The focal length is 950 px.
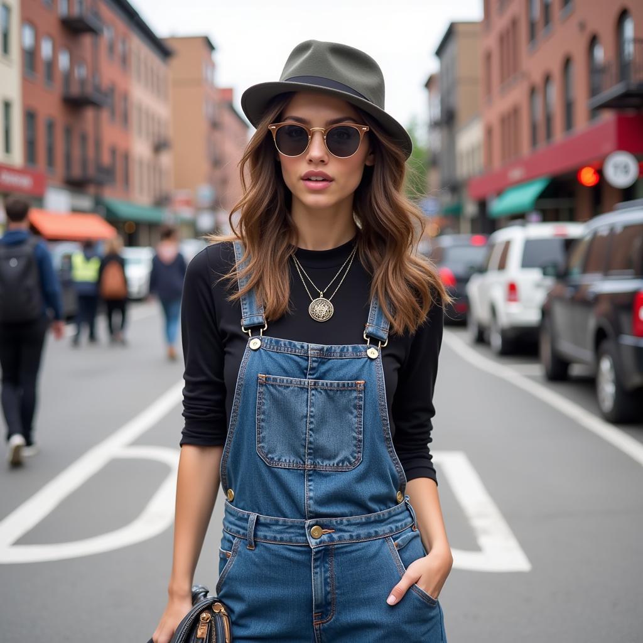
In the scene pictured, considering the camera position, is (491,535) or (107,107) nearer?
(491,535)

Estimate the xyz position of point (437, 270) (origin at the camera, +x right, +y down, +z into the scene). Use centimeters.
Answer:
(28, -12, 227)

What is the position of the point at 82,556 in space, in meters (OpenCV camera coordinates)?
(-1.23, 1.21, 4.88)

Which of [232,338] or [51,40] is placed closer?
[232,338]

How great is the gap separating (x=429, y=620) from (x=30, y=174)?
33.5 m

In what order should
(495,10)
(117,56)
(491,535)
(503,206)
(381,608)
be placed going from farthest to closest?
(117,56) > (495,10) > (503,206) > (491,535) > (381,608)

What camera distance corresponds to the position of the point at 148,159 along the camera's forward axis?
60500 millimetres

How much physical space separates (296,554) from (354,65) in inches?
42.4

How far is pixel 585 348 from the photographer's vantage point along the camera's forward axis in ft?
32.2

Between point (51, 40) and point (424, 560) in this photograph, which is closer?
point (424, 560)

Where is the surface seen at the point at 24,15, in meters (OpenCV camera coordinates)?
(-10.96, -11.31, 35.09)

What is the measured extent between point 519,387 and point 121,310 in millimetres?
8570

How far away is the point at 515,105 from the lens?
124ft

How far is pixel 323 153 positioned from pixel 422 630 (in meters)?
1.06

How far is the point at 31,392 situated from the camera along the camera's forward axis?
24.4 feet

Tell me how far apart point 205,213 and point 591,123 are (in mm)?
50410

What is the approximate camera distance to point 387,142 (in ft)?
7.32

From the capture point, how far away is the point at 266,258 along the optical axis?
2.15 metres

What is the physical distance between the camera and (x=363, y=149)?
2.22 meters

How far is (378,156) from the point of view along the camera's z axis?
2285mm

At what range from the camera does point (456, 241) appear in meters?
22.3

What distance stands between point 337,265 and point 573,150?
2510 centimetres

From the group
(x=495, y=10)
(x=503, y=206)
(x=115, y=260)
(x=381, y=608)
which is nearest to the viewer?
(x=381, y=608)
